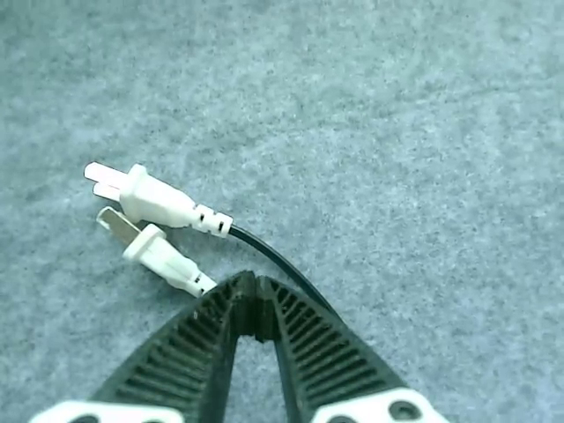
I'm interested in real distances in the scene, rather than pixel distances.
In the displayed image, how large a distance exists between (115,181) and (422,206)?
0.115 m

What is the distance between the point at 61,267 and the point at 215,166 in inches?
2.60

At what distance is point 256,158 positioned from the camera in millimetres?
159

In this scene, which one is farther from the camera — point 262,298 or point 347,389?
point 262,298

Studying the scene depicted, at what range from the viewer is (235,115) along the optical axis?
16.5cm

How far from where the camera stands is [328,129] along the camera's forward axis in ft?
0.539

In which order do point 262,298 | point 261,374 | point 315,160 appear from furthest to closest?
point 315,160, point 261,374, point 262,298

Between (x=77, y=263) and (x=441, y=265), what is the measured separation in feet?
0.436

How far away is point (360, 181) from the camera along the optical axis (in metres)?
0.158

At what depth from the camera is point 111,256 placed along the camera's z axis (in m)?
0.145

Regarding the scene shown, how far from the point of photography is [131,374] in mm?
84

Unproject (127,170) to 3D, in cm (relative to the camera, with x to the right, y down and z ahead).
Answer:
(-6.4, -1.6, 15.5)

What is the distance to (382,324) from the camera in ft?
0.463

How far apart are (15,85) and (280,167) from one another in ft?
0.380

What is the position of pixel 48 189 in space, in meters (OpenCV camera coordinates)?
(-0.092, -0.009, 0.151)

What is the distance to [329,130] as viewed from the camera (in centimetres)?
16.4

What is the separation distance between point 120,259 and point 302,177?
7.4 centimetres

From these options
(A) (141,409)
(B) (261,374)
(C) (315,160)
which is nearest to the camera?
(A) (141,409)

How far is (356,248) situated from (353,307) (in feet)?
0.071

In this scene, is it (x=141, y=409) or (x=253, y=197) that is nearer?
(x=141, y=409)

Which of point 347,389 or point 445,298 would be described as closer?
point 347,389

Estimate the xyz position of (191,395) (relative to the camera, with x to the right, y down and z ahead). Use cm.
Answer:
(-2.0, 3.7, 8.1)

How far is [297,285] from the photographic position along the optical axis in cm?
14.5
